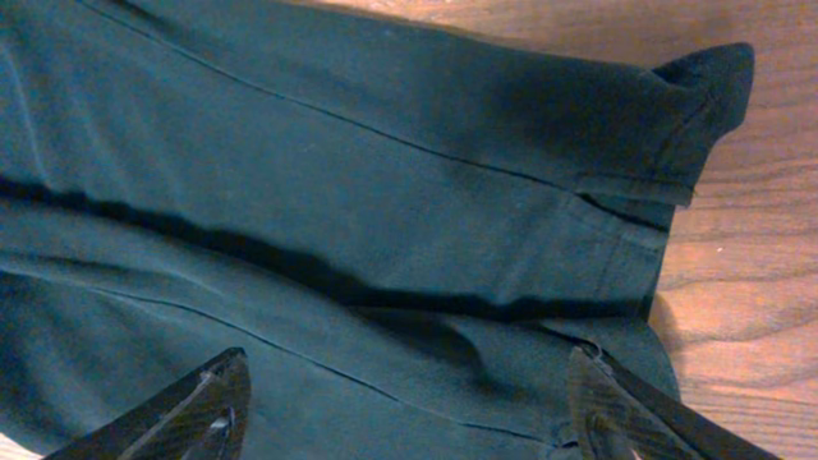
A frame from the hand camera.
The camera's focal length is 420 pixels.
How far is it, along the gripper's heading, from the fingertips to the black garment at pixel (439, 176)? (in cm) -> 11.5
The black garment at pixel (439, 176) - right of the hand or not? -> Yep
